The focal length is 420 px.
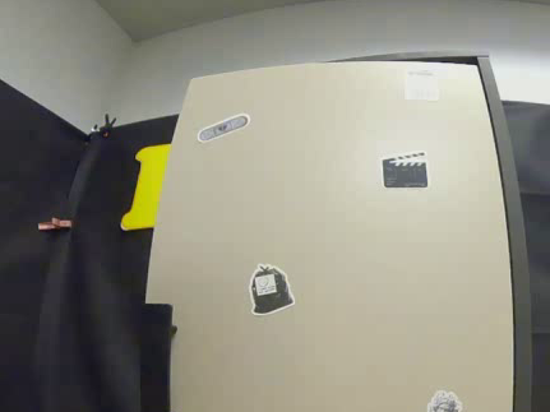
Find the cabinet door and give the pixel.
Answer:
[333, 345]

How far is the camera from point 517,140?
0.894 m

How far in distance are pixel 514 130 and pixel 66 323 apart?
51.84 inches

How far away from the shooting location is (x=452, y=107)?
1.259 feet

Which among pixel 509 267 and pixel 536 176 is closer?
pixel 509 267

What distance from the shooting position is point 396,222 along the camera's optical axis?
335mm

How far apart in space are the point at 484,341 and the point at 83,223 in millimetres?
1143

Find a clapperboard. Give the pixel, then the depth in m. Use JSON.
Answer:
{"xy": [405, 170], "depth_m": 0.358}

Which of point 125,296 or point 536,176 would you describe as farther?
point 125,296

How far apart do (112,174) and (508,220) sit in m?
1.136

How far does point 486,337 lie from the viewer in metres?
0.272

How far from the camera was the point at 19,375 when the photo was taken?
0.864 meters

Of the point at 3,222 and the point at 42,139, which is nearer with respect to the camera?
the point at 3,222

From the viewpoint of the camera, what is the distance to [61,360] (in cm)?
94.4

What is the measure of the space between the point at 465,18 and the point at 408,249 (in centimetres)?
131.9

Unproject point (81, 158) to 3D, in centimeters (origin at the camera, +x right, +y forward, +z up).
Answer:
(-65.3, 127.8, 21.4)

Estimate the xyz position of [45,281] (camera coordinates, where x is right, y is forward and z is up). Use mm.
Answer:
(-675, 1045, -196)

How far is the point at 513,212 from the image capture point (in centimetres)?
31.3

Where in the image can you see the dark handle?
(156, 373)

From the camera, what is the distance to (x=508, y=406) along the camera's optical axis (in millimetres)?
240
